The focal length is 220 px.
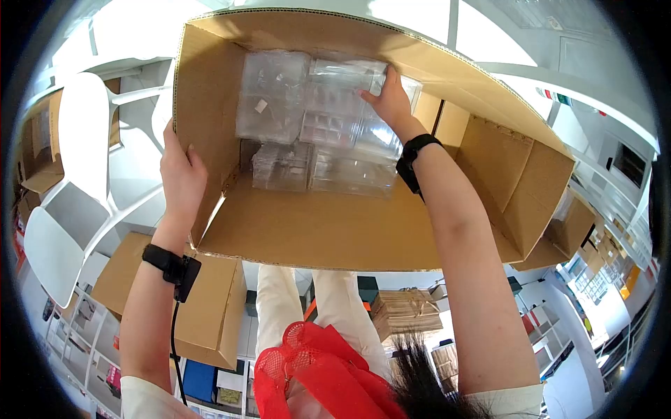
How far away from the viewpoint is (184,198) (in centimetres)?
21.5

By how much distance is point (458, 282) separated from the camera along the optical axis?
182 millimetres

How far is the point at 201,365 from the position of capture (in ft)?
2.335

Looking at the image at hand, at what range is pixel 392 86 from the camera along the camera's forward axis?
35.4cm

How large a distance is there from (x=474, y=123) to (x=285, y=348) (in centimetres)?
99.0

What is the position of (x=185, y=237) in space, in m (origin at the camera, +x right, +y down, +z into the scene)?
(-0.192, 0.036, 0.221)

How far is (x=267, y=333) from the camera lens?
46.1 cm

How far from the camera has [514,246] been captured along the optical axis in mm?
489

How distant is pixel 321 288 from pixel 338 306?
0.295 feet

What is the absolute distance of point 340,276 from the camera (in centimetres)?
50.7

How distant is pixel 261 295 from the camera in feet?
1.907

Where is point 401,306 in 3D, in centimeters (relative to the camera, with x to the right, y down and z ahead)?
(37.6, 57.6, 113.8)

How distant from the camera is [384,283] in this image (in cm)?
125.8

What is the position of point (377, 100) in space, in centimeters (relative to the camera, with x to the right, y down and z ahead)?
(7.5, -20.3, 36.0)

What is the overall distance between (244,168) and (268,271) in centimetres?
35.4
